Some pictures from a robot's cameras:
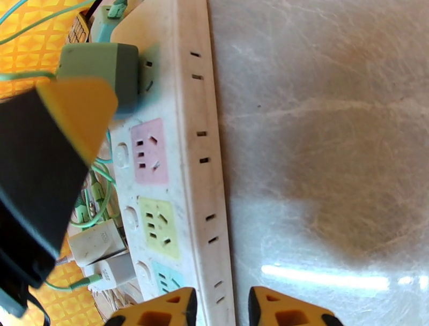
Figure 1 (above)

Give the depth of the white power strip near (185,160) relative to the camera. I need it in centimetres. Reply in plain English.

10.5 centimeters, roughly.

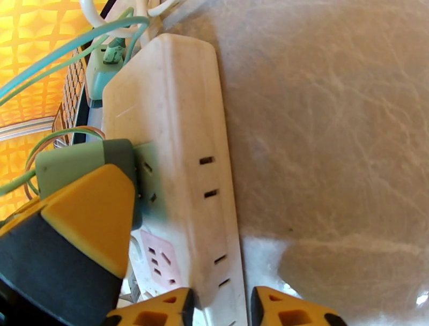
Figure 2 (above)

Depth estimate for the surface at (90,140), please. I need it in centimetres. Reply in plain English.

Its depth is about 25.9 centimeters.

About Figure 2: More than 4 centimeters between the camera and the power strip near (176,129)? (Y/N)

Y

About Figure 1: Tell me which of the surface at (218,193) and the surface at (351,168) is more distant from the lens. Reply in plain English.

The surface at (218,193) is more distant.

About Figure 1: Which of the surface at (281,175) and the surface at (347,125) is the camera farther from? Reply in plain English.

Probably the surface at (281,175).

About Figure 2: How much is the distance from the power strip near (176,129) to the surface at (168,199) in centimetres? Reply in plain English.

Around 2.7 centimeters, point to point.

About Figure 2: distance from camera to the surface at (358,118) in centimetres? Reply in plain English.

6.0 centimeters or so.

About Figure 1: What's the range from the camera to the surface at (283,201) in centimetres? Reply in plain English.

Depth: 11.0 centimeters.

